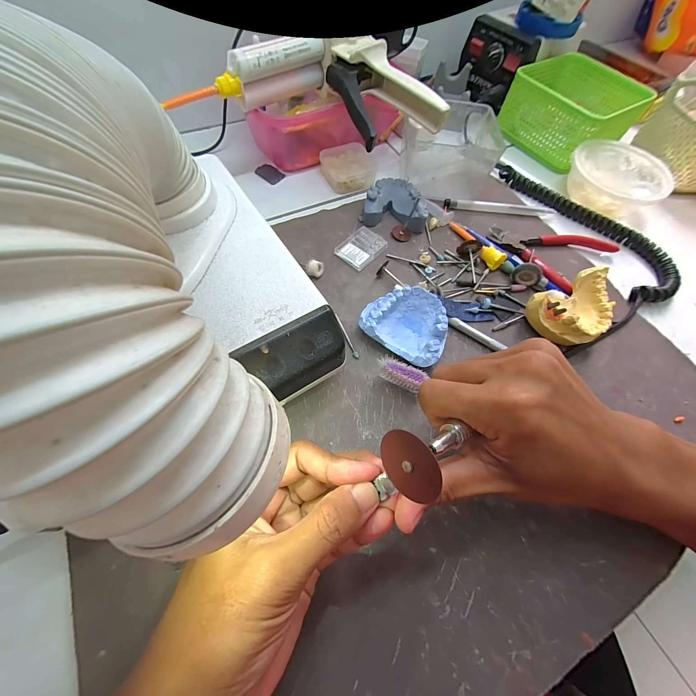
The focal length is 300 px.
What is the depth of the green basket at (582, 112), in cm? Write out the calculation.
Endpoints: (517, 69), (631, 126)
Real size ≈ 16.8 cm
Size in pixels = √((631 - 517)² + (126 - 69)²) = 127 px
Distance = focal length × real size / size in pixels = 300 × 16.8 / 127 = 39.7 cm
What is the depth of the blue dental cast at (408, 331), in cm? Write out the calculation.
Endpoints: (366, 305), (442, 354)
Real size ≈ 7.5 cm
Size in pixels = √((442 - 366)² + (354 - 305)²) = 90 px
Distance = focal length × real size / size in pixels = 300 × 7.5 / 90 = 25.0 cm
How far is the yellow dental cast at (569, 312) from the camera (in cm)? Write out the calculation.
Endpoints: (525, 306), (614, 306)
Real size ≈ 7.7 cm
Size in pixels = 614 - 525 = 89 px
Distance = focal length × real size / size in pixels = 300 × 7.7 / 89 = 26.0 cm
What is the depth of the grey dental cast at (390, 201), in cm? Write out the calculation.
Endpoints: (361, 213), (429, 213)
Real size ≈ 7.2 cm
Size in pixels = 429 - 361 = 68 px
Distance = focal length × real size / size in pixels = 300 × 7.2 / 68 = 31.8 cm
